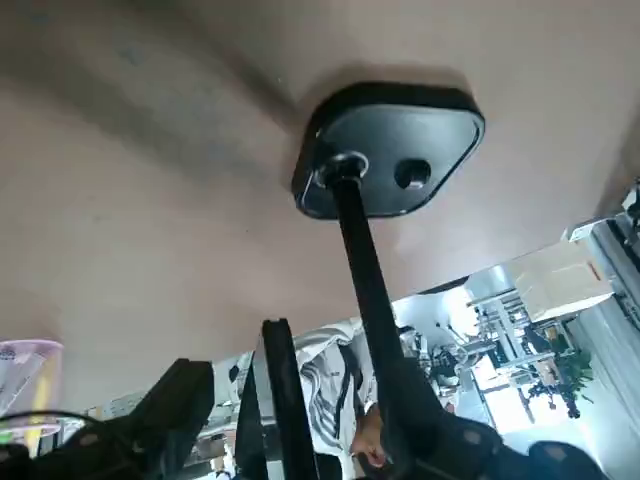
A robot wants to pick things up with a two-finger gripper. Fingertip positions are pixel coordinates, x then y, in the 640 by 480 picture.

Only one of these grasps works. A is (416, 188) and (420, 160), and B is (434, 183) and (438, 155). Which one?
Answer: A

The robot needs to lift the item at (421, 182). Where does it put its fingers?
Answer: [[414, 193], [420, 153]]

